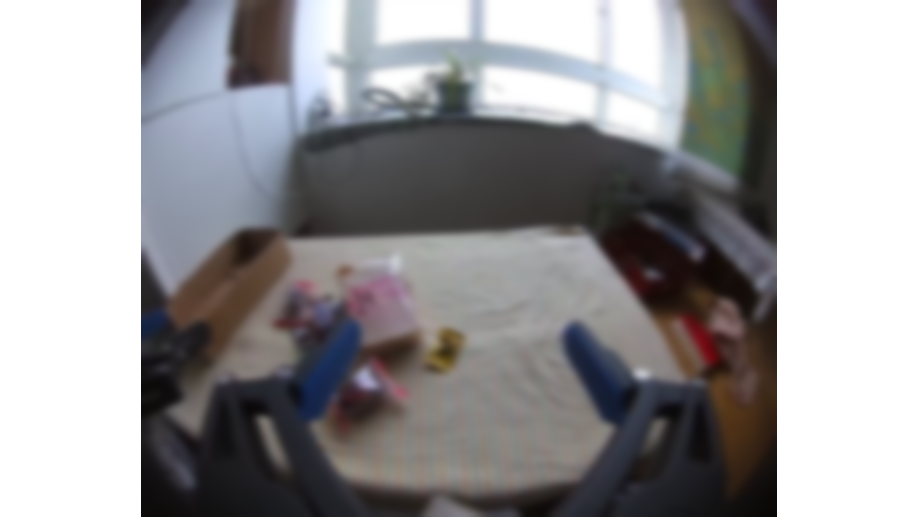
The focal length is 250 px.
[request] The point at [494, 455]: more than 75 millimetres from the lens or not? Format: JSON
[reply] {"estimate": true}
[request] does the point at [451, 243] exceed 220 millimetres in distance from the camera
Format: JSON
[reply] {"estimate": true}
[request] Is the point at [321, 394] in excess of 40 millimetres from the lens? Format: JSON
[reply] {"estimate": true}
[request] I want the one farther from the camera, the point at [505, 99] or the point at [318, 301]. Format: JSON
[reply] {"estimate": "point at [505, 99]"}
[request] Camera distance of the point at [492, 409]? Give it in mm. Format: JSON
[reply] {"estimate_mm": 198}
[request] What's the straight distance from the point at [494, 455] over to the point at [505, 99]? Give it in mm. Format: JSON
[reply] {"estimate_mm": 1625}
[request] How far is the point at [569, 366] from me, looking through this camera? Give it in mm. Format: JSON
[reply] {"estimate_mm": 232}
